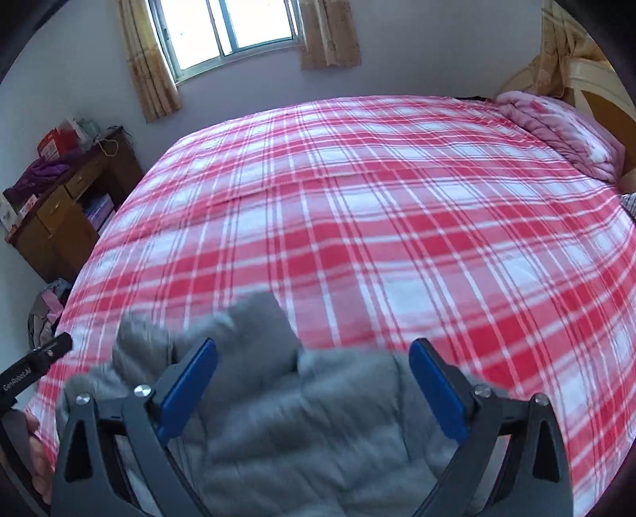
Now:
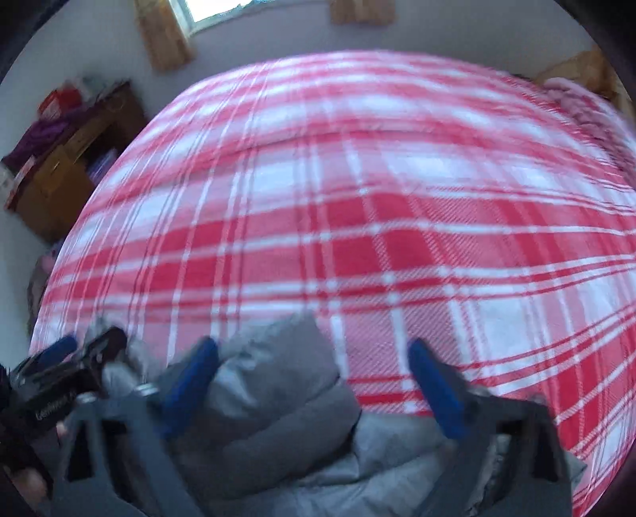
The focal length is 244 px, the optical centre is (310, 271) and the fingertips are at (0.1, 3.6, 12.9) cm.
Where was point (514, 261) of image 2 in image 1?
[418, 255]
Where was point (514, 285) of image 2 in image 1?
[417, 271]
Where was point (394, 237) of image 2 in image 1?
[326, 251]
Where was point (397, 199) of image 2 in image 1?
[331, 226]
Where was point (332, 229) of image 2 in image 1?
[288, 250]
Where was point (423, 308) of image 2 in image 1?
[343, 290]
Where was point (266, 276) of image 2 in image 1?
[247, 282]
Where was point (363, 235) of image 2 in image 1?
[308, 252]
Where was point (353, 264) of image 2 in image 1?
[300, 269]
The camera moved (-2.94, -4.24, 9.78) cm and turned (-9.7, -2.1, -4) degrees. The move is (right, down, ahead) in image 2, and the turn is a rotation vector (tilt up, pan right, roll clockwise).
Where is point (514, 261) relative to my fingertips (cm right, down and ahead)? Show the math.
Same point in image 1: (418, 255)
Lens distortion: too large to triangulate
Depth by eye ≈ 14.3 cm
Right of the camera ≈ 16.2 cm
Down from the camera ≈ -0.7 cm
Offset = (right, down, depth) - fingertips = (16.2, -0.7, 14.3) - (0.1, 3.6, 12.9) = (16.1, -4.3, 1.4) cm
Is that point where the fingertips would close? no
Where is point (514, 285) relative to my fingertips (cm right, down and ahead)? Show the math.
Same point in image 1: (417, 271)
Lens distortion: too large to triangulate
Depth by eye ≈ 13.4 cm
Right of the camera ≈ 15.2 cm
Down from the camera ≈ 1.1 cm
Offset = (right, down, depth) - fingertips = (15.2, 1.1, 13.4) - (0.1, 3.6, 12.9) = (15.1, -2.5, 0.5) cm
Is that point where the fingertips would close? no
